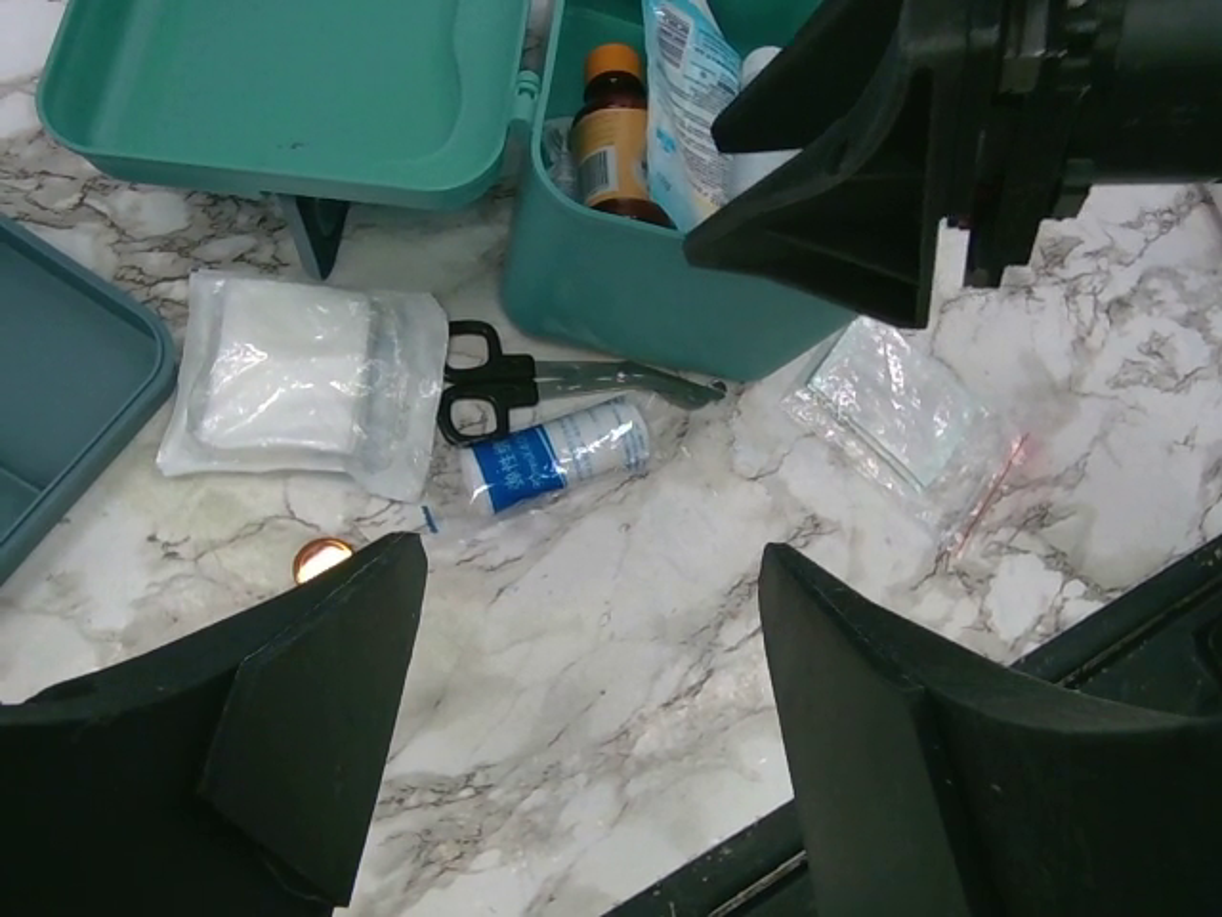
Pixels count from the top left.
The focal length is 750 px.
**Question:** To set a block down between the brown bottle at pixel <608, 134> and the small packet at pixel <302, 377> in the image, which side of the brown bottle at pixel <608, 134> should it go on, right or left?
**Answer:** left

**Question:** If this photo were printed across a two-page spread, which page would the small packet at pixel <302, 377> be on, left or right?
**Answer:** left

